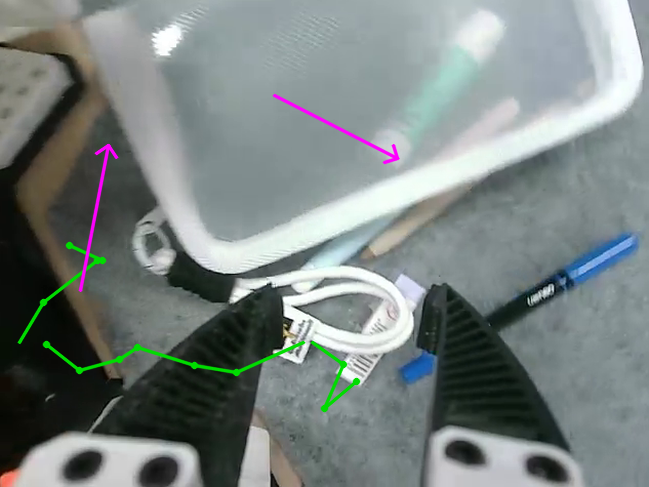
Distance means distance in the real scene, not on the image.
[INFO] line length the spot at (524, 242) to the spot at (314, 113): 12.7 cm
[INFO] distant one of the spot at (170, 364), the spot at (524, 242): The spot at (524, 242)
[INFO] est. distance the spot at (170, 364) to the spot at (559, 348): 22.3 cm
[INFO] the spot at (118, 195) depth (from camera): 22.3 cm
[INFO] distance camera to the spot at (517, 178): 23.6 cm
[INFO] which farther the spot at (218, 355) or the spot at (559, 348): The spot at (559, 348)
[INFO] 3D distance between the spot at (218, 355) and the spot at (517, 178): 18.9 cm
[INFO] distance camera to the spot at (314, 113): 22.4 cm
